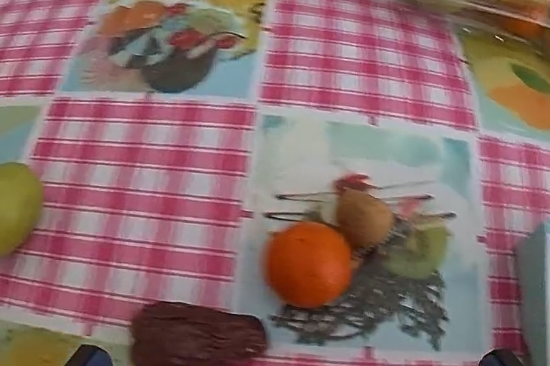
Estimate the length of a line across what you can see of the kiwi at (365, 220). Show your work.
Physical size ≈ 2.8 cm
Endpoints: (342, 191), (382, 241)
Size in the image = √((382 - 342)² + (241 - 191)²) = 64 px
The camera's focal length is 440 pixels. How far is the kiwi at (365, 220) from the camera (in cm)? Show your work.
Depth = focal length · physical size / size in the image = 440 · 2.8 / 64 = 19.2 cm
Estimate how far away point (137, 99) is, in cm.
22.4
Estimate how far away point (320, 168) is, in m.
0.215
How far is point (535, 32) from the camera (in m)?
0.266
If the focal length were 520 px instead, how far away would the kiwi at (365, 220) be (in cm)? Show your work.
Depth = focal length · physical size / size in the image = 520 · 2.8 / 64 = 22.8 cm
